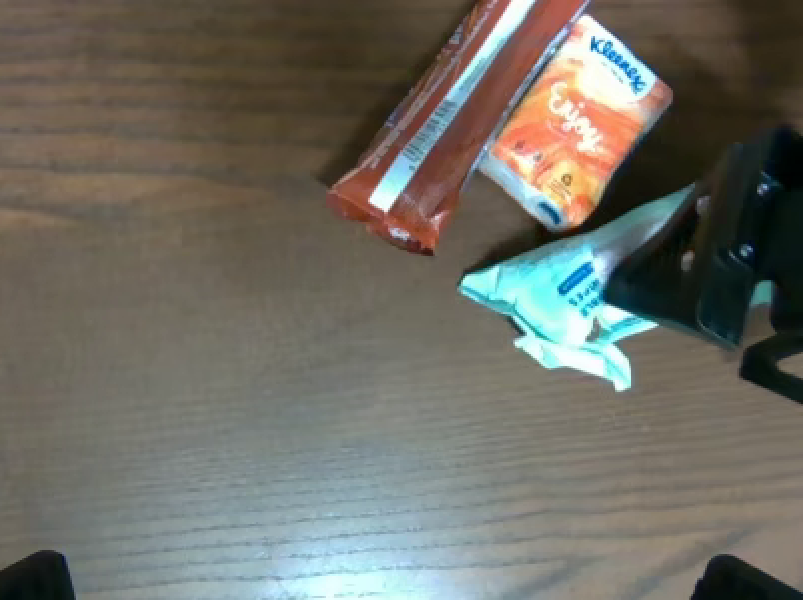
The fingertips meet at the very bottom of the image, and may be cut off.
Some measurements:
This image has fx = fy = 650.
Query: Camera view: the thin orange snack bar seen at (595, 103) left or right of the gripper?
Result: right
Query: Please find the distance between the red wrapper seen at (399, 191) and the gripper's fingertips.
Result: ~19.4cm
Query: What is the depth gap between the gripper fingertips and the thin orange snack bar seen at (595, 103), along the approach direction only?
Result: ~21.2cm
Query: For the tool to point directly at the thin orange snack bar seen at (595, 103), does it move up or down in the camera picture?
Result: up
